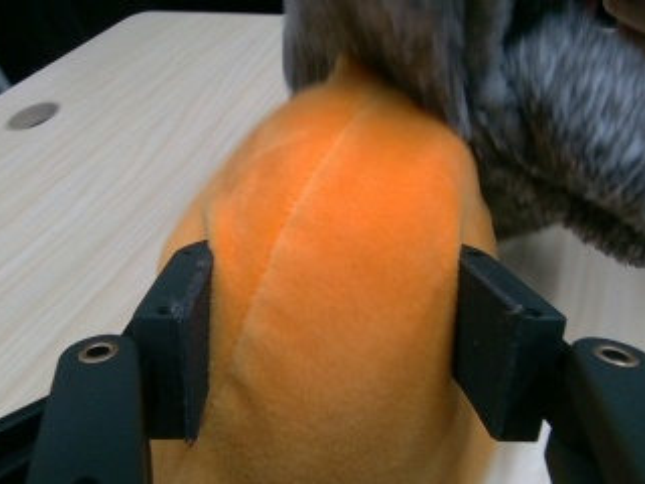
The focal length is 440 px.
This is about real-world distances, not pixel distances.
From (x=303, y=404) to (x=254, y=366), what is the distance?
0.01 meters

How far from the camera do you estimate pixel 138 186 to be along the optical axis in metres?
0.30

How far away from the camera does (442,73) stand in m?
0.12

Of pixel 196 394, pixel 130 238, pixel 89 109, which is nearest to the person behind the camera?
pixel 196 394

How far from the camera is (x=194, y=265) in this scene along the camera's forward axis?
8.4 cm

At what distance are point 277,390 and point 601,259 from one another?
8.29 inches

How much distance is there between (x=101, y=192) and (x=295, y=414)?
28.0 cm

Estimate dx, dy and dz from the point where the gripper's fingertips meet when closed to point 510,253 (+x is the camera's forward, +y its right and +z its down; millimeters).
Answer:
(120, 96, -2)

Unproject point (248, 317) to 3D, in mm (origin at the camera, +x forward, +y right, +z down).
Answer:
(80, -14, 14)

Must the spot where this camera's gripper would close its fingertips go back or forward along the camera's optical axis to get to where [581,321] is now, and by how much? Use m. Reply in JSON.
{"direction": "forward", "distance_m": 0.090}

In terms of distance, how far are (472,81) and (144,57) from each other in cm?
43.8

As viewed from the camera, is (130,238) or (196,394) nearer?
(196,394)

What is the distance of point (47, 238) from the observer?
27.4 centimetres

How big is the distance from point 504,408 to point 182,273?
6.2 cm

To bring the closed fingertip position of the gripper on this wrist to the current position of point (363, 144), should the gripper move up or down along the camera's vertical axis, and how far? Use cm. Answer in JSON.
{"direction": "up", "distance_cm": 2.8}

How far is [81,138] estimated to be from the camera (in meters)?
0.36

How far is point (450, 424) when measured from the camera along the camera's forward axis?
0.294 ft

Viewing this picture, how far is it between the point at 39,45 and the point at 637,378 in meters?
2.00

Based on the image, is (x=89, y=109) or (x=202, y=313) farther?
(x=89, y=109)

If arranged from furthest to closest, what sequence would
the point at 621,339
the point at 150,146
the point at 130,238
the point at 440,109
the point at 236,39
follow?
the point at 236,39 → the point at 150,146 → the point at 130,238 → the point at 621,339 → the point at 440,109

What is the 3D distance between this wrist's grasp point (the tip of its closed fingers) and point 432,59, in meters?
0.06

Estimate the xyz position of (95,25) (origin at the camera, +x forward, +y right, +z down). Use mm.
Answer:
(1347, -731, -699)

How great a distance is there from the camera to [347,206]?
0.09m

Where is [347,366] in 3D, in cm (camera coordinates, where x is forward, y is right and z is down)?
(7.9, 0.4, 2.2)

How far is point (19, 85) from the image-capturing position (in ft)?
1.48

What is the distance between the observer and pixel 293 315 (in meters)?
0.08

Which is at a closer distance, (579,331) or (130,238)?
(579,331)
